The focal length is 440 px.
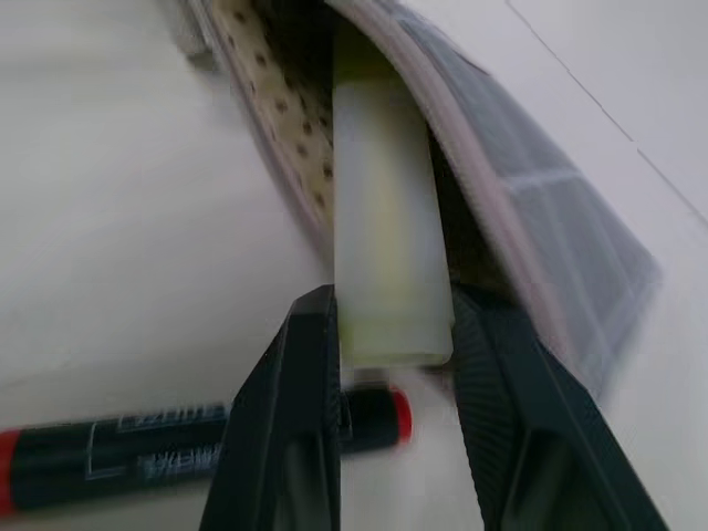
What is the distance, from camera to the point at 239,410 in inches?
2.46

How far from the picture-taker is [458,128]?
8.3 centimetres

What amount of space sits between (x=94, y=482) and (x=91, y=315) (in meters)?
0.045

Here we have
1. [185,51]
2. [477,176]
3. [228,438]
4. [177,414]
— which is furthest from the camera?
[185,51]

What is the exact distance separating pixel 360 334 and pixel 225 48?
0.099 metres

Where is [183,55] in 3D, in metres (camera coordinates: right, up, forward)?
(-0.065, 0.083, 0.171)

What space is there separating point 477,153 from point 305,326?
0.150 ft

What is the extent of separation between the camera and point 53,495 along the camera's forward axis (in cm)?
9.8

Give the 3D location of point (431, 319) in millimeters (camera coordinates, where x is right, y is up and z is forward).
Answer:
(17, -11, 86)

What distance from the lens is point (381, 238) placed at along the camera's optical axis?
0.093 m

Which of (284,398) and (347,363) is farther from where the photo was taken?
(347,363)

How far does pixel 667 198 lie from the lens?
0.794ft

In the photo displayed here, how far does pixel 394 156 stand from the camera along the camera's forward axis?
0.100 m

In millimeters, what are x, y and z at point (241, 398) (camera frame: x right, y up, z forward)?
(-16, -20, 64)

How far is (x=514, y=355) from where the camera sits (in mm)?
67

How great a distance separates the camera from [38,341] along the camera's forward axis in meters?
0.116

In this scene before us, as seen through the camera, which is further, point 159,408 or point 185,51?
point 185,51

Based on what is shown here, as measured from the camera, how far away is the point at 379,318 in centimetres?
8.7

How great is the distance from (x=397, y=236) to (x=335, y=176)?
2.4 centimetres

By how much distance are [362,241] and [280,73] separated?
0.218ft

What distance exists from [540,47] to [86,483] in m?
0.317

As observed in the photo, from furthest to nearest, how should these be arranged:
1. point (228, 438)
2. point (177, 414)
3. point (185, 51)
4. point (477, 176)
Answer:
point (185, 51)
point (177, 414)
point (477, 176)
point (228, 438)

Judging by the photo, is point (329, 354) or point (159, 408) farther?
point (159, 408)
